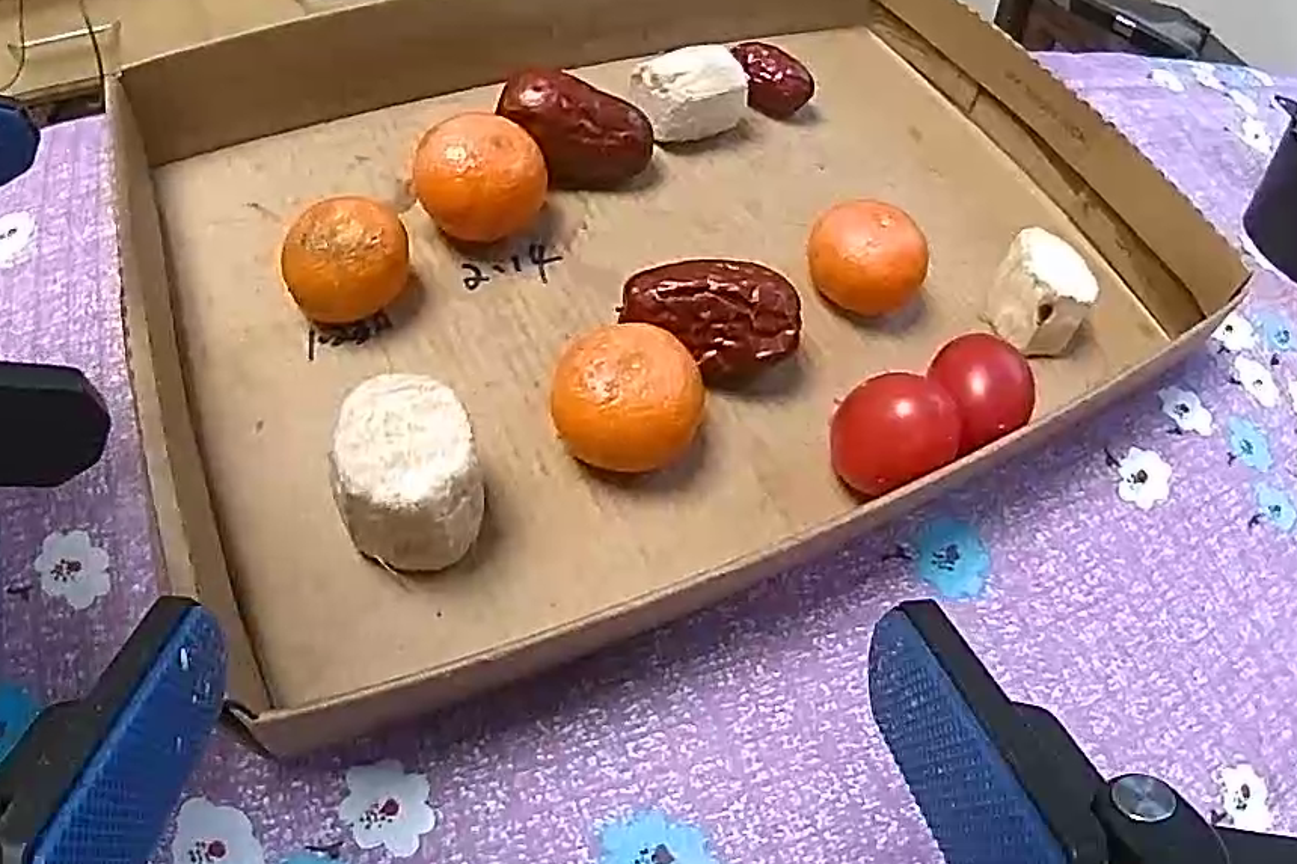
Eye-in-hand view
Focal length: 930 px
Find the depth of the dark date at <596, 136>. The camera's distance to the dark date at <596, 136> comes out to 0.260 meters.
Who's closer to the camera, the box at <932, 116> or the orange at <622, 382>? When the box at <932, 116> and the orange at <622, 382> are compared by distance to the camera, the closer is the orange.
Any idea how wide the orange at <622, 382> is? The real-world width of the orange at <622, 382> is close to 0.033 meters.
